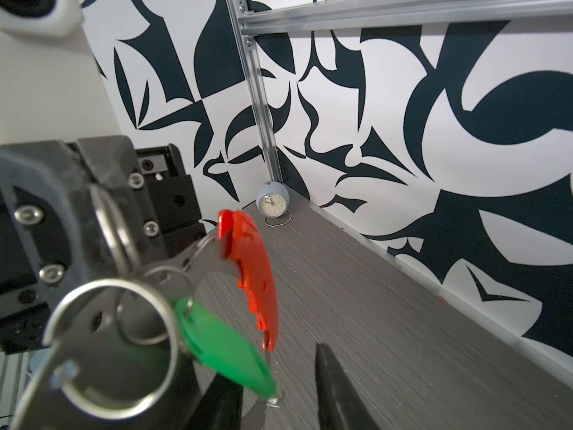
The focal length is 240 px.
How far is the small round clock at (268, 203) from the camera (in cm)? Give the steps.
Actual size ≈ 8.2 cm
Endpoints: (257, 205), (288, 201)
Size in pixels = sqrt((288 - 257)^2 + (205 - 201)^2) = 31 px
Distance = focal length * actual size / size in pixels = 240 * 8.2 / 31 = 63.5 cm
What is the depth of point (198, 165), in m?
0.66
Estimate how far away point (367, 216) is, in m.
0.56
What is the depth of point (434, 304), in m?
0.43
